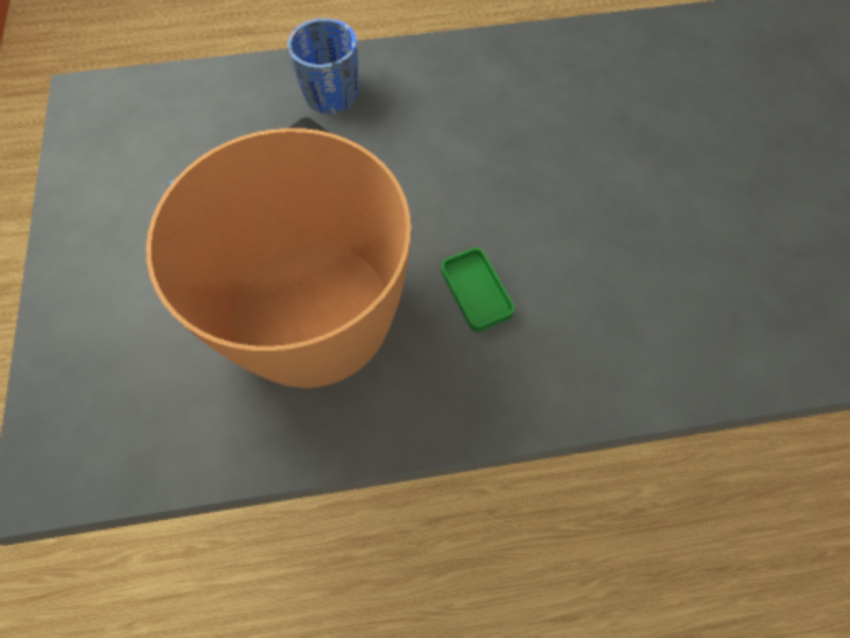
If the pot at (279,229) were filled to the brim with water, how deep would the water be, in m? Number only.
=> 0.140
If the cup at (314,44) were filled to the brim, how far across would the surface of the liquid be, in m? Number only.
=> 0.067
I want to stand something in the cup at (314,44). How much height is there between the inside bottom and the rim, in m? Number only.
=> 0.069
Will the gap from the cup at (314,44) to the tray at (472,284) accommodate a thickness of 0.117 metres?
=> yes
